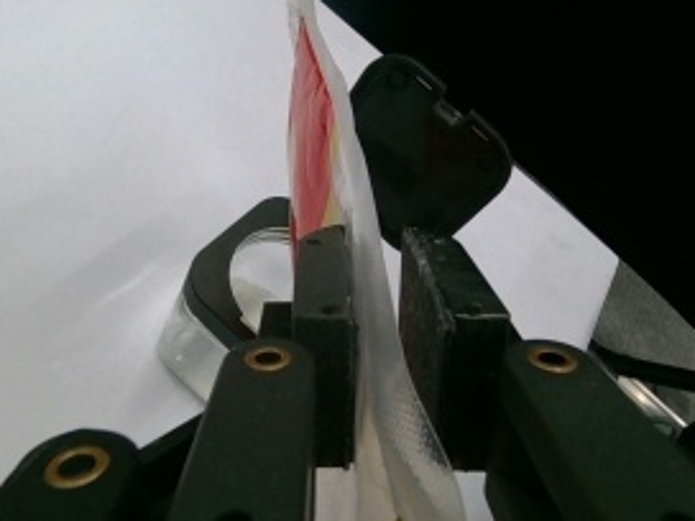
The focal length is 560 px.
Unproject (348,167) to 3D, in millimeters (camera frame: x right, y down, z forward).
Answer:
(0, -20, 120)

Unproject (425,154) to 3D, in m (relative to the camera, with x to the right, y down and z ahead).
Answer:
(0.031, -0.043, 0.227)

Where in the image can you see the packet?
(341,200)

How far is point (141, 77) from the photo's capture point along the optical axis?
1.184ft

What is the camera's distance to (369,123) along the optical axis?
9.05 inches

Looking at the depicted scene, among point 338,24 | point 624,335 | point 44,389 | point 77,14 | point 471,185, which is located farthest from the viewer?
point 624,335

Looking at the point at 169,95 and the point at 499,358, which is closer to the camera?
the point at 499,358

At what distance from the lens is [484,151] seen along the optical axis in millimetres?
219

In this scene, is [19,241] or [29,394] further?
[19,241]

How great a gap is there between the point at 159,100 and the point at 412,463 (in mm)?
337

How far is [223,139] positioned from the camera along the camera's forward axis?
0.366m

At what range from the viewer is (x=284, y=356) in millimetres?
75

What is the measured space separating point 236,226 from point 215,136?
0.486 feet

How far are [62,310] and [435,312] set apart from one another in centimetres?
24.1

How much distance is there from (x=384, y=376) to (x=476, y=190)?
153 millimetres

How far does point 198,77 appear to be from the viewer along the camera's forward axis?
1.256 ft

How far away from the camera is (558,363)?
3.01 inches

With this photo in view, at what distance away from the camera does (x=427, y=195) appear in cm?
23.3
